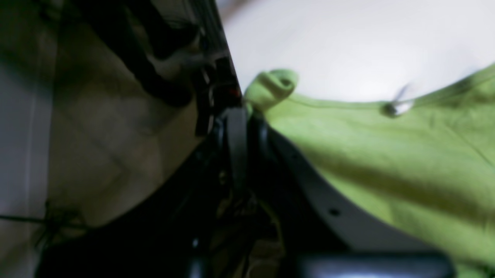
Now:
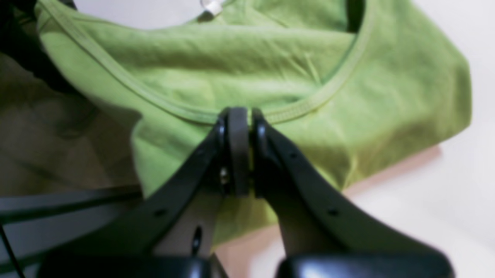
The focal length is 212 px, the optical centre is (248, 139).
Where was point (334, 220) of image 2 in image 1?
on the gripper
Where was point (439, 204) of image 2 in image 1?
out of view
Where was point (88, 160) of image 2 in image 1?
[151, 155]
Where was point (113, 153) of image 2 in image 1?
[173, 154]
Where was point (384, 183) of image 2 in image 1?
out of view
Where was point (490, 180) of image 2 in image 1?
out of view
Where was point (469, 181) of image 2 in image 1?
out of view
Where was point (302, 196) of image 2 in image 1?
on the gripper
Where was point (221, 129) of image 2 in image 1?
on the gripper
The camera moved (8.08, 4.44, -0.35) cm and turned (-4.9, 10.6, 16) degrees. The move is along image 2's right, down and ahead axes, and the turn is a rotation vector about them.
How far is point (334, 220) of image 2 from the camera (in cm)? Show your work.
Match in image 1: it moves with the camera, so can't triangulate
Estimated depth ≈ 5.3 cm
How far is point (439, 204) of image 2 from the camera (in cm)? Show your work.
Match in image 1: out of view, so can't triangulate
Estimated depth ≈ 15.1 cm
